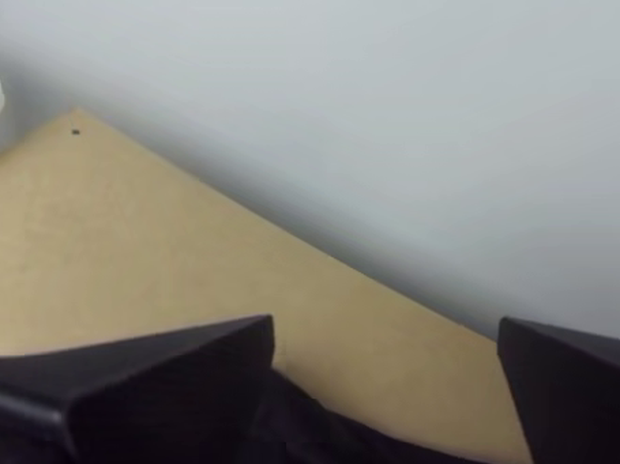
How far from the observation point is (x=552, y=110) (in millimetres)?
327

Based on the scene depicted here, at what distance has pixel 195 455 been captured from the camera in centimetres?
7.5

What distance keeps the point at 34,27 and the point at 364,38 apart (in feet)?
1.40

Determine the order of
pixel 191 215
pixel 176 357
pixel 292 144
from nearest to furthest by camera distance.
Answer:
pixel 176 357 → pixel 191 215 → pixel 292 144

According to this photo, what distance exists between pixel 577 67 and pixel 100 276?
360mm

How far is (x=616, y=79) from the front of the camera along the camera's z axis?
29.4cm

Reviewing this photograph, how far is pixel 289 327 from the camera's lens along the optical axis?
275 mm

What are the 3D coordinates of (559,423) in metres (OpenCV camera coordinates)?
(0.046, 0.038, 0.075)

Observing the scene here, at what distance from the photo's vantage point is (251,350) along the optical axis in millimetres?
100

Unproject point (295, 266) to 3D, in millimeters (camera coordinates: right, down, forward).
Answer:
(-10, 23, 313)

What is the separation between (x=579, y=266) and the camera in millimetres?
382

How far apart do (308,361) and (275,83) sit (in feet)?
0.82

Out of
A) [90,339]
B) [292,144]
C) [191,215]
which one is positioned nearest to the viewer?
[90,339]

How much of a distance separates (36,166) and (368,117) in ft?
0.88

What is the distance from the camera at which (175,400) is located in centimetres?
6.9

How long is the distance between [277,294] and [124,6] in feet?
1.14

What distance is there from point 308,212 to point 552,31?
276mm

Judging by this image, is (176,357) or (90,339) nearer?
(176,357)

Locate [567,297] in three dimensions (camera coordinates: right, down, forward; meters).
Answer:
(0.246, 0.067, 0.403)

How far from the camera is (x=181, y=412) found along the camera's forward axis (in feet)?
0.23

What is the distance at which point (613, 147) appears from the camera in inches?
12.59

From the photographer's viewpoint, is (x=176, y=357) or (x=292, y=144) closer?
(x=176, y=357)

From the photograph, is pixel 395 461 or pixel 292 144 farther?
pixel 292 144
